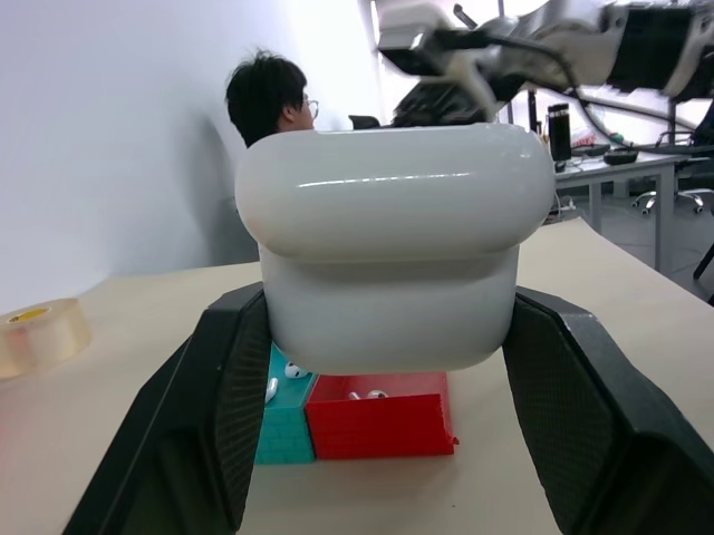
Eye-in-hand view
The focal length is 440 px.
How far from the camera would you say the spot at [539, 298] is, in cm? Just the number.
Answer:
8.6
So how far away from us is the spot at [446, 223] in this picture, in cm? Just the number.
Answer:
7.2
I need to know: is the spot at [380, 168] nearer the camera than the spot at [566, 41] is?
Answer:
Yep
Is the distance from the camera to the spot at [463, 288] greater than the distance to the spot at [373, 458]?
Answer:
Nope
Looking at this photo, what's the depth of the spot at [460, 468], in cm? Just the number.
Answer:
24.0
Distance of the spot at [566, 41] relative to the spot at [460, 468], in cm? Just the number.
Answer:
31.0
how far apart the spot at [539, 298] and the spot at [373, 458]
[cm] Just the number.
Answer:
20.5
